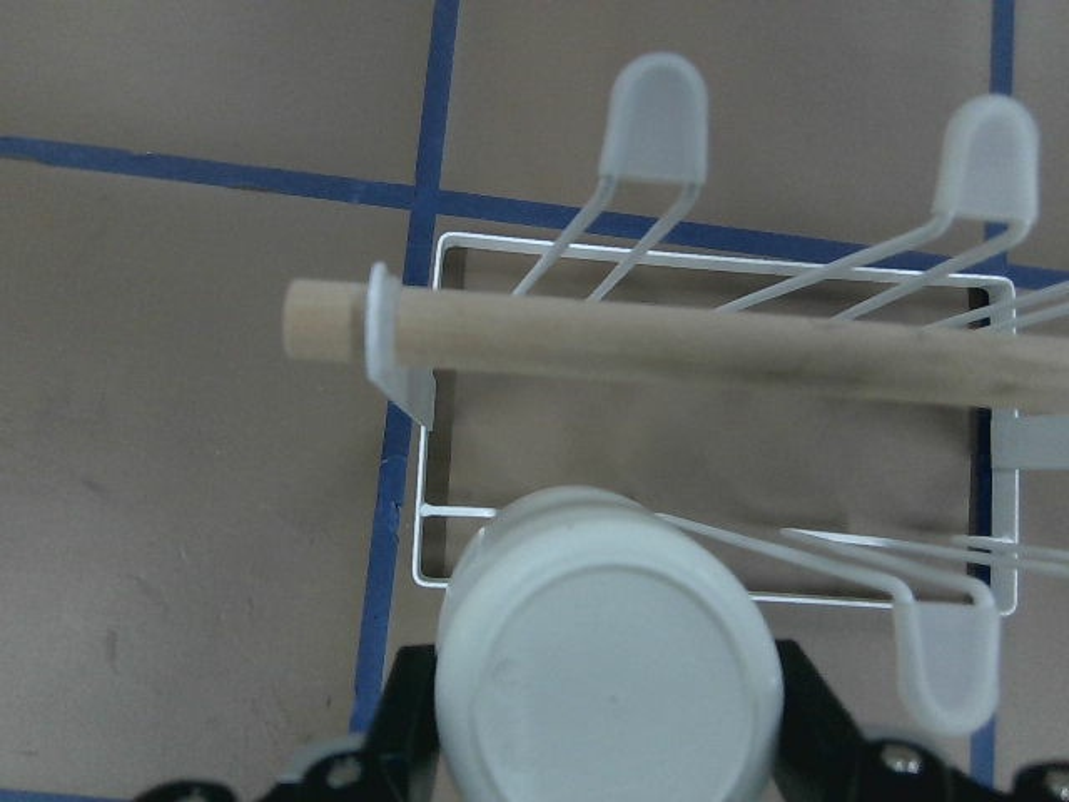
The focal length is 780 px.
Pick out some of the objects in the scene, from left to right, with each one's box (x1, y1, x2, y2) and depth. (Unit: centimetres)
- wooden dowel: [286, 282, 1069, 413]; 12.7 cm
- white wire rack: [411, 232, 1061, 615]; 30.0 cm

